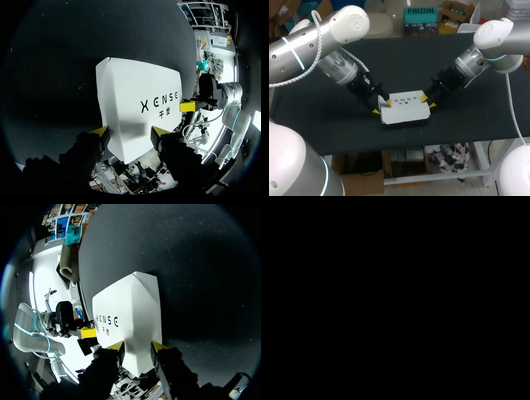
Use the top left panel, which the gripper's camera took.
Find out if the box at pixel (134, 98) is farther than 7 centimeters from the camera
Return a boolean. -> true
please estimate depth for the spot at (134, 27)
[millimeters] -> 127 millimeters
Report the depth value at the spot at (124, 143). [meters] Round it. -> 0.11 meters
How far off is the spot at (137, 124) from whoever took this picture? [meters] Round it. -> 0.12 meters
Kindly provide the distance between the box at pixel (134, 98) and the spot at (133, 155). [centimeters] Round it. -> 10 centimeters
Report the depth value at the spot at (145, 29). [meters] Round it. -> 0.14 meters
